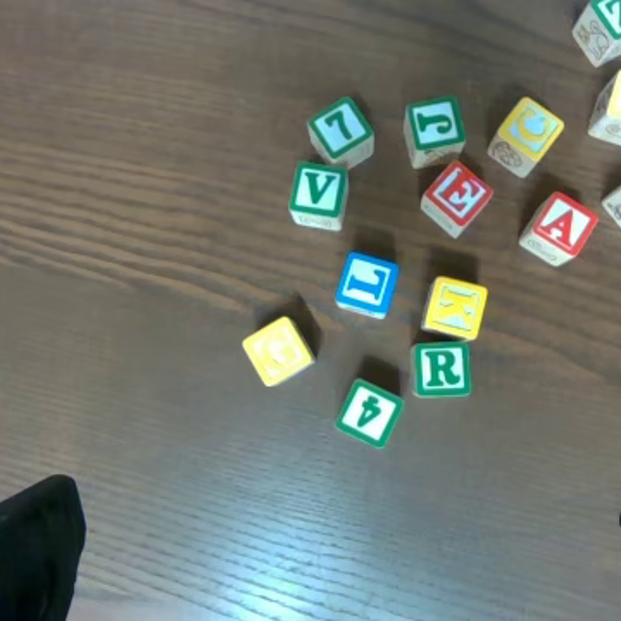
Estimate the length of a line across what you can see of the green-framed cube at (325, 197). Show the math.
Real size ~ 3.1 cm
Opposite edges: (292, 192), (345, 200)
Size in the image = sqrt((345 - 292)**2 + (200 - 192)**2) = 54 px
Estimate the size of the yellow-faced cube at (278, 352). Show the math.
Real size ~ 3.1 cm
Opposite edges: (263, 327), (292, 375)
Size in the image = sqrt((292 - 263)**2 + (375 - 327)**2) = 56 px
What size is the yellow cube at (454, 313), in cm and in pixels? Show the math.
Real size ~ 3.1 cm
Opposite edges: (449, 336), (461, 282)
Size in the image = sqrt((461 - 449)**2 + (336 - 282)**2) = 55 px
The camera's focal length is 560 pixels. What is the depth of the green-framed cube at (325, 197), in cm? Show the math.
Distance from the camera = focal length * real size / size in the image = 560 * 3.1 / 54 = 32.1 cm
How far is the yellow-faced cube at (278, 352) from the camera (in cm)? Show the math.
Distance from the camera = focal length * real size / size in the image = 560 * 3.1 / 56 = 31.0 cm
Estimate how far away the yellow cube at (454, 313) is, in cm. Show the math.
Distance from the camera = focal length * real size / size in the image = 560 * 3.1 / 55 = 31.6 cm
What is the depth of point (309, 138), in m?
0.362
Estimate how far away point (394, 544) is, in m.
0.333
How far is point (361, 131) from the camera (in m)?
0.329
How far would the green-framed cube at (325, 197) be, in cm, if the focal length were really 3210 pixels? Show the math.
Distance from the camera = focal length * real size / size in the image = 3210 * 3.1 / 54 = 184.3 cm
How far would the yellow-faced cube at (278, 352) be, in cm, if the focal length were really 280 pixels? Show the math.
Distance from the camera = focal length * real size / size in the image = 280 * 3.1 / 56 = 15.5 cm
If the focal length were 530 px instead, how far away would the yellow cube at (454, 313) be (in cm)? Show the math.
Distance from the camera = focal length * real size / size in the image = 530 * 3.1 / 55 = 29.9 cm
